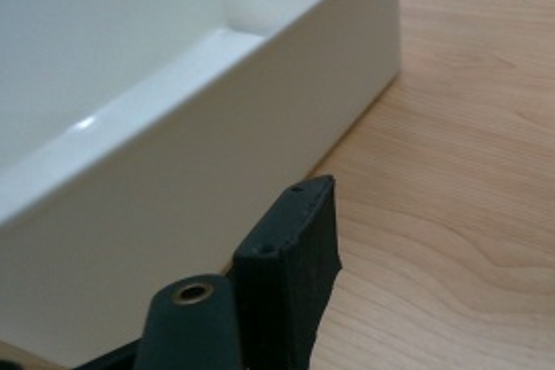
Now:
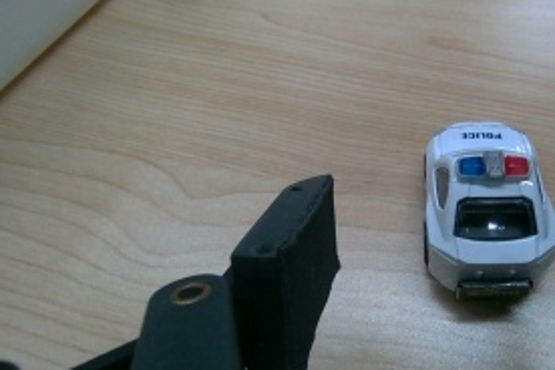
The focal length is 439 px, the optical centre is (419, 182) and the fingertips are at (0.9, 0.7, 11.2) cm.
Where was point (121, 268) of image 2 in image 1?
[450, 318]
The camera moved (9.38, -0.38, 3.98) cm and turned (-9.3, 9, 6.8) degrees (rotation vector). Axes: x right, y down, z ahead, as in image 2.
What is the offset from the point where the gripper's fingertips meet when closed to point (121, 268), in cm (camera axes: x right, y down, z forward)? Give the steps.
In image 1: (450, 318)
Lens distortion: small
Without the rotation = (450, 318) rotated by (9.3, -9, -6.8) degrees = (392, 243)
Shift in x = 392 − 121 = 271 px
Pixels from centre = 392 − 419 = -27 px
Depth = (focal length × move right − pixels from centre × move ahead) ÷ shift = (439 × 9.38 − (-27) × 3.98) ÷ 271 = (4117.82 − (-107.46)) ÷ 271 = 4225.28 ÷ 271 = 15.6 cm
Right of the camera = (x − centre x) × depth ÷ focal length = (121 − 419) × 15.6 ÷ 439 = -10.6 cm
Down from the camera = (y − centre y) × depth ÷ focal length = (268 − 182) × 15.6 ÷ 439 = 3.1 cm
From the fingertips = (right, down, depth) − fingertips = (-10.6, 3.1, 15.6) − (0.9, 0.7, 11.2) = (-11.5, 2.4, 4.4) cm
Between the fingers? no
